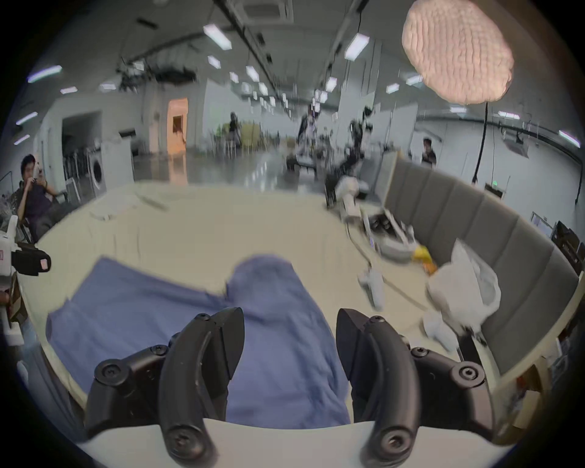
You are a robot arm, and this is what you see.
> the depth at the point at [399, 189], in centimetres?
85.5 centimetres
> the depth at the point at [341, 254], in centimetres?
54.3 centimetres
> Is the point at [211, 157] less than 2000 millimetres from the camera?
no
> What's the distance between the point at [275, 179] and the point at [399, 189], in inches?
101.4 inches
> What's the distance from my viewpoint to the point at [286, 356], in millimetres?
256 millimetres
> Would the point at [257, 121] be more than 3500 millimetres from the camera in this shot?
yes
